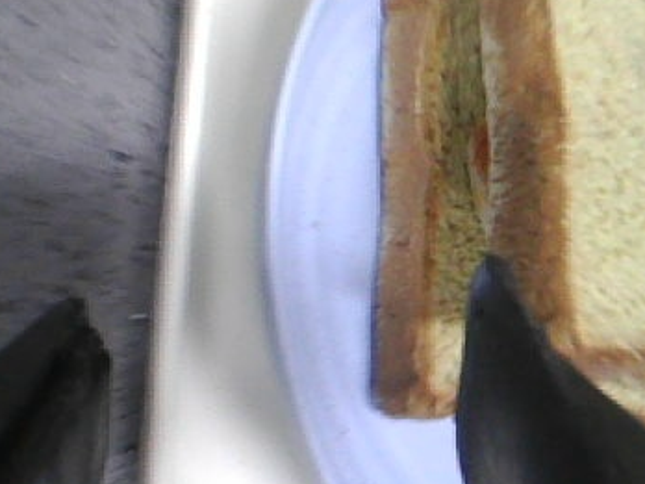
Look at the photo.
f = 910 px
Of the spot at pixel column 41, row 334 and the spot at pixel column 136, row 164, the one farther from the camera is the spot at pixel column 136, row 164.
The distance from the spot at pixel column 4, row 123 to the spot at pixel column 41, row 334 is 0.106 meters.
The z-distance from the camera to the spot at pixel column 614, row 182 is 0.206 meters.
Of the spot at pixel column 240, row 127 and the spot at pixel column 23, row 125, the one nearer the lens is the spot at pixel column 23, row 125.
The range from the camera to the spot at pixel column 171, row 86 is 0.222 meters.
